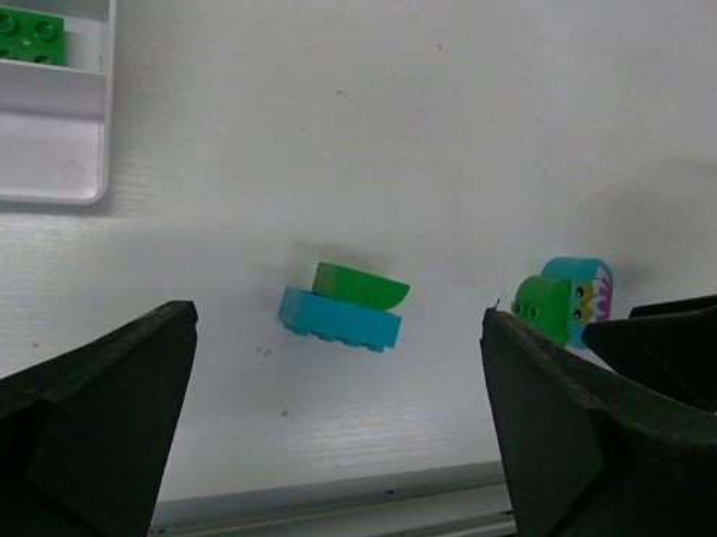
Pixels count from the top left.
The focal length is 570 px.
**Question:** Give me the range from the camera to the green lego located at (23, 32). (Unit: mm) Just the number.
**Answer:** 255

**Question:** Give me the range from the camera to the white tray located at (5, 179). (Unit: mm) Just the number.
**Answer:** 274

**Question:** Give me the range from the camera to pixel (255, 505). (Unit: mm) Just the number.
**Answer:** 339

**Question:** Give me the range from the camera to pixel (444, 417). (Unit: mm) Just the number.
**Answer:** 384

